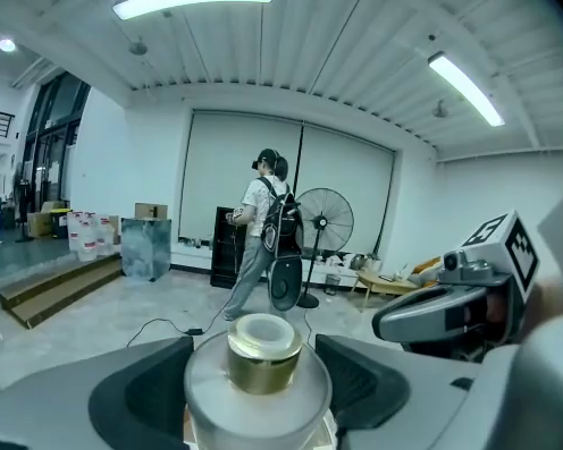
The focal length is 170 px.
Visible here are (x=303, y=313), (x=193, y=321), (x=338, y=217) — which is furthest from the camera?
(x=338, y=217)

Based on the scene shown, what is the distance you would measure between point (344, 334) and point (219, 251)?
1853 millimetres

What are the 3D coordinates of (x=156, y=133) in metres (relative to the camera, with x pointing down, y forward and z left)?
(-1.561, 2.194, 1.918)

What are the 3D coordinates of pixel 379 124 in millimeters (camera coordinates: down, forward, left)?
(-1741, 2661, -1696)

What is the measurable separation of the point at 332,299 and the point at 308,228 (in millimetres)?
1172

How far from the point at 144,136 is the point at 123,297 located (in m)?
2.50

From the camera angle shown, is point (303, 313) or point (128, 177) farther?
point (128, 177)

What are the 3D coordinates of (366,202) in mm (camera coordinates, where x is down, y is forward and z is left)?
(-423, 2997, -1498)

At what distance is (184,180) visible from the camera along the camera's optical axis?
8.164 ft

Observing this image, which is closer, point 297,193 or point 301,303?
point 301,303

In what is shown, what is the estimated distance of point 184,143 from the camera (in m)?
2.36

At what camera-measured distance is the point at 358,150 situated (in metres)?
2.90

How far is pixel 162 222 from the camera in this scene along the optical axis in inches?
79.49

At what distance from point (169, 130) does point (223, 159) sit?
98.7cm

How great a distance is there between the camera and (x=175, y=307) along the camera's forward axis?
56.05 inches

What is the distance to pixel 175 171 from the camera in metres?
2.29

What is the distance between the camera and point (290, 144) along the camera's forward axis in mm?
2711

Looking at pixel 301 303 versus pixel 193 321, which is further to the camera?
pixel 301 303

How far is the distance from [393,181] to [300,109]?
80.89 inches

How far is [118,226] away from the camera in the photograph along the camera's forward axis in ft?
6.92

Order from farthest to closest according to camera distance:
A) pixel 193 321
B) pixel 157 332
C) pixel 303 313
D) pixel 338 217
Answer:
pixel 338 217 → pixel 303 313 → pixel 193 321 → pixel 157 332

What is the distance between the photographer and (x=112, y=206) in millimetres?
2134

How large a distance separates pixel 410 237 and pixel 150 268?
14.116 ft
